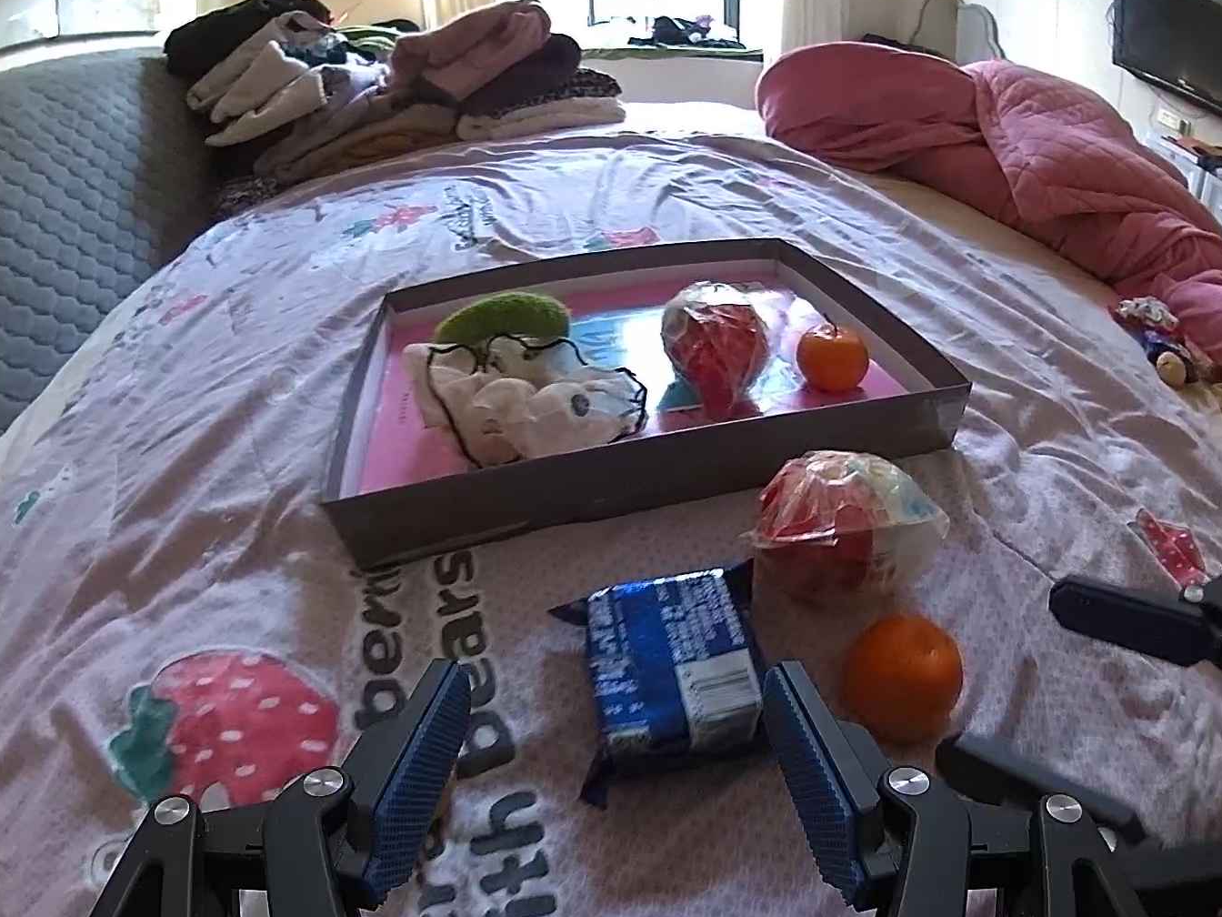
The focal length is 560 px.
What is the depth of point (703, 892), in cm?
13.0
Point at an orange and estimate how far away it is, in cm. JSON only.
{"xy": [901, 670], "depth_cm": 14.8}
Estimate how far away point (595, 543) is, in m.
0.218
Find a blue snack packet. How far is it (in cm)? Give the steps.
Location: (674, 661)
Edges: (650, 580), (680, 767)
Apparent size = √((680 − 650)² + (767 − 580)²) = 189 px
Real size ≈ 5.6 cm
Depth = focal length × real size / apparent size = 560 × 5.6 / 189 = 16.6 cm
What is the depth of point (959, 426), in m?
0.267
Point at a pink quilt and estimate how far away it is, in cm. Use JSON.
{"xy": [1027, 148], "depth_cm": 48.5}
